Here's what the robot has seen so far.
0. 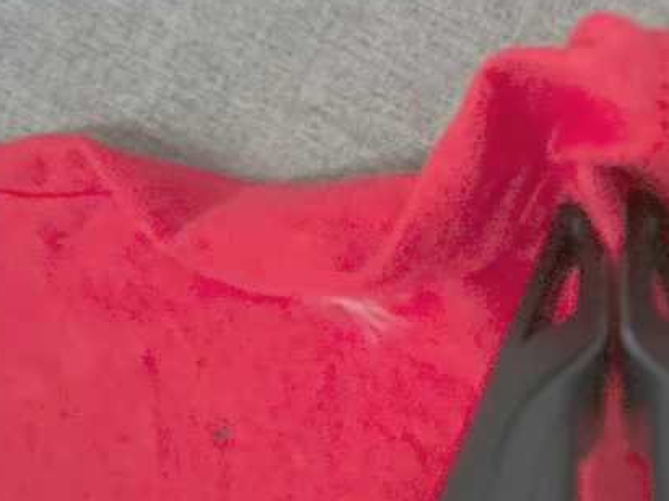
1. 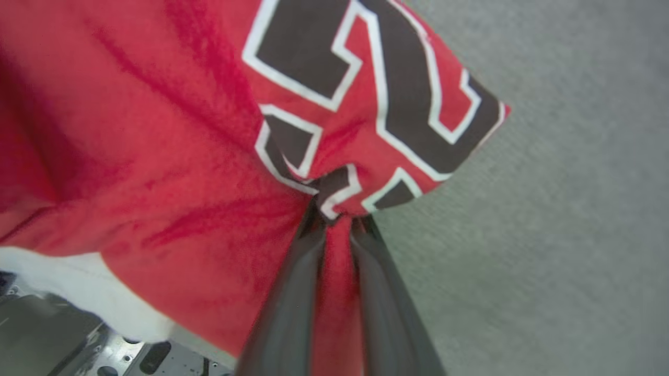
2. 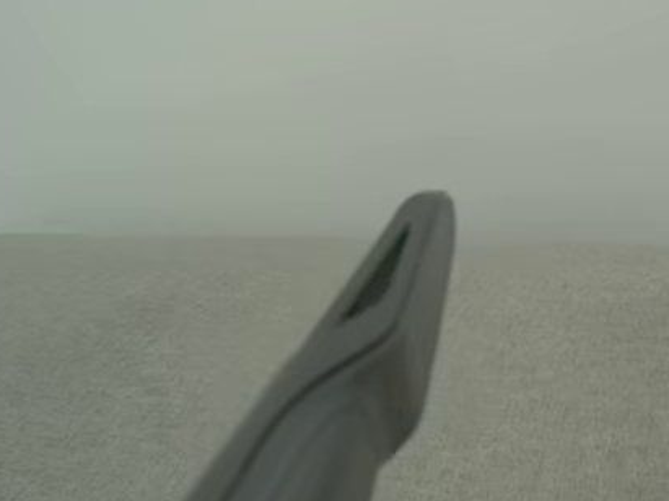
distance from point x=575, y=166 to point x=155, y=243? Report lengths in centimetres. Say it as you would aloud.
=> Thirty-two centimetres
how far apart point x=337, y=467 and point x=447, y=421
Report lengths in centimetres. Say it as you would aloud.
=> Twenty-nine centimetres
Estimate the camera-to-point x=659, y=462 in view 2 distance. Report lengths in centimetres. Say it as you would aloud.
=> Thirty centimetres
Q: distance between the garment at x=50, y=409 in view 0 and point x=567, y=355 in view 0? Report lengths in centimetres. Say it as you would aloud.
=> Eleven centimetres
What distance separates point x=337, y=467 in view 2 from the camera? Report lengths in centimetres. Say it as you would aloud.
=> Eight centimetres
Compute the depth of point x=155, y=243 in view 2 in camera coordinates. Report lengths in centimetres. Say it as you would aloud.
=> Sixty-four centimetres
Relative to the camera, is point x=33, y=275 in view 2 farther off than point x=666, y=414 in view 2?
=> Yes
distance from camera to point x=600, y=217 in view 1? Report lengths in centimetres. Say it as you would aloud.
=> Thirteen centimetres
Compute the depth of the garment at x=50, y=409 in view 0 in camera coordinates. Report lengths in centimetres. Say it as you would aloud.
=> Sixteen centimetres
